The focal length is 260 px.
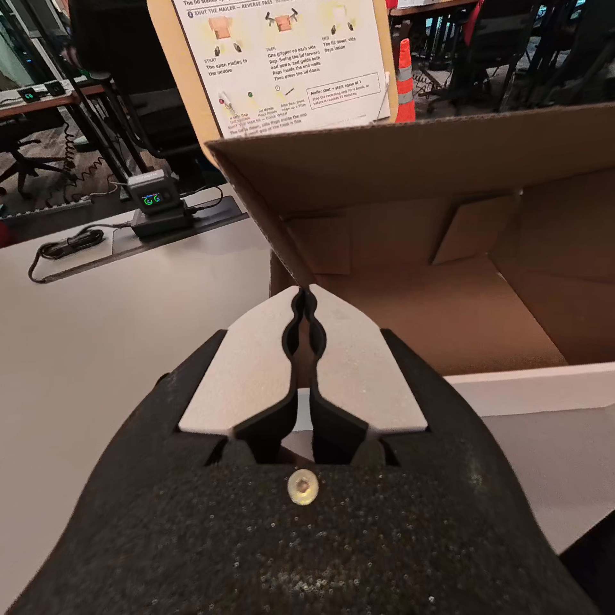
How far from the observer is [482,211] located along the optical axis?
0.293 metres

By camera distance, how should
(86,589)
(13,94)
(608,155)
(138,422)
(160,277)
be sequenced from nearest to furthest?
(86,589)
(138,422)
(608,155)
(160,277)
(13,94)

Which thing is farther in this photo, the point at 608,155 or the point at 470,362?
the point at 470,362

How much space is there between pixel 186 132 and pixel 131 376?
1685 millimetres

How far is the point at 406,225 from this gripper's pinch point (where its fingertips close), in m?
0.214

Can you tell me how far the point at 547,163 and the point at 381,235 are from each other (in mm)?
150

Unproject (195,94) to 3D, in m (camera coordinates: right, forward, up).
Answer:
(-0.153, 0.351, 0.290)

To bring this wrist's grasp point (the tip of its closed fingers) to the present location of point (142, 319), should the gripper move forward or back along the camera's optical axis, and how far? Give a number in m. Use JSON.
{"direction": "forward", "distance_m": 0.235}

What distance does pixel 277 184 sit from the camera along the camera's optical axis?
173 millimetres

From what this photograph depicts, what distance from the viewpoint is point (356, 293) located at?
0.353 meters

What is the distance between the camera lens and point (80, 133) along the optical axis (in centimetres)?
297.8

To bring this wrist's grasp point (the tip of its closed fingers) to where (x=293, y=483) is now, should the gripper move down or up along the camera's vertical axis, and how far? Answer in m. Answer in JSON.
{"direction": "down", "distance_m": 0.044}

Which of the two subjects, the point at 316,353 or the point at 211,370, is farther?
the point at 316,353

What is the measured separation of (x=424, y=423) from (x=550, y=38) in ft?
13.743

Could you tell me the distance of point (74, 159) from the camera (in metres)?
2.697

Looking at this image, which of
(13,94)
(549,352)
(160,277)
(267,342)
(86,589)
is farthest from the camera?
(13,94)

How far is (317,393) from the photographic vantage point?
2.81 inches

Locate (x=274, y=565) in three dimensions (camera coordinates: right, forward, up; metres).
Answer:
(-0.005, 0.040, -0.040)

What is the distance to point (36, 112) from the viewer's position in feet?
5.130

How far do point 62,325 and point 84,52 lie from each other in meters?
1.626

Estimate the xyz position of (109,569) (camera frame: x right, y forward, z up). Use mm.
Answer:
(-31, 40, -40)

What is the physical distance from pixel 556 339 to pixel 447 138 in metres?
0.266

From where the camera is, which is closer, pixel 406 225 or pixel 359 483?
pixel 359 483

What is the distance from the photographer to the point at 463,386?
7.44 inches

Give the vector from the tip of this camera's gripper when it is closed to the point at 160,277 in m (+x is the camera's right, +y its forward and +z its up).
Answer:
(-0.243, 0.288, 0.040)

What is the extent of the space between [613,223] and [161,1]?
54.0 cm

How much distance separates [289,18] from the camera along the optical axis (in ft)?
1.182
